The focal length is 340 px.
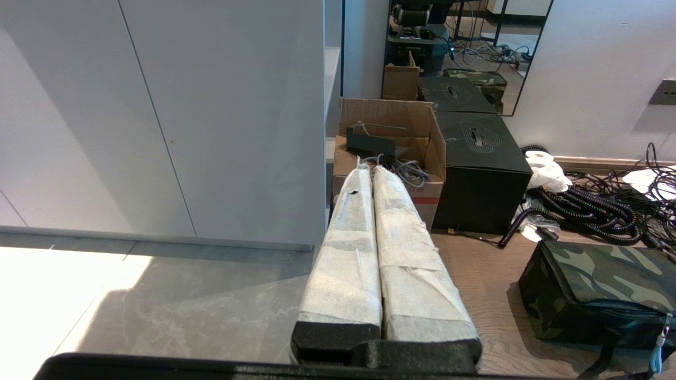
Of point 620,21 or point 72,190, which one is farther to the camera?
point 620,21

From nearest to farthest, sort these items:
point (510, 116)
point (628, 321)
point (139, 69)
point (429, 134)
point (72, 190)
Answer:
point (139, 69) → point (628, 321) → point (72, 190) → point (429, 134) → point (510, 116)

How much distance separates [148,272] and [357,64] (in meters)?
0.940

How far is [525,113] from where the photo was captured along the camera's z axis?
1263 millimetres

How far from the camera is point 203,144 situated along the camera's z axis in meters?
0.729

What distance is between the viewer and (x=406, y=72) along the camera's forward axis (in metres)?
1.329

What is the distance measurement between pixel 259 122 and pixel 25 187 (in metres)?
0.669

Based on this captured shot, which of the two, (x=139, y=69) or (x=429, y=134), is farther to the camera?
(x=429, y=134)

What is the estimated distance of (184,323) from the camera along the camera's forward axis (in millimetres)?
834

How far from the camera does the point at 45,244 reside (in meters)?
1.036

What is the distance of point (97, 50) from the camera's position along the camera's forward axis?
24.31 inches

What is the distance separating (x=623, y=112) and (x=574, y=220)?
0.492 metres

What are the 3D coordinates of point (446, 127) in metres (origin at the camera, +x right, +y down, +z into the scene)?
(0.354, -0.228, 1.151)

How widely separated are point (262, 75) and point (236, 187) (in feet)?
0.951

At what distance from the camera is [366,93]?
125.0cm

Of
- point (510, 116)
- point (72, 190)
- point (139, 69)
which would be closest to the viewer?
point (139, 69)

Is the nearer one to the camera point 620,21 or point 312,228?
point 312,228

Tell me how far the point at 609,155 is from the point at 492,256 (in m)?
0.779

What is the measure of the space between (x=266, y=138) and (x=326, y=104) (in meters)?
0.143

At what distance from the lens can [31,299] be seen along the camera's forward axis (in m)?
0.889

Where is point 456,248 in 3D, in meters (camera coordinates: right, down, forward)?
(0.359, 0.170, 1.058)

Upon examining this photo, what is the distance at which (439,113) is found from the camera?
4.068 ft

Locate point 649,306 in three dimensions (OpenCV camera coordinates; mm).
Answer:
(647, 237, 711)
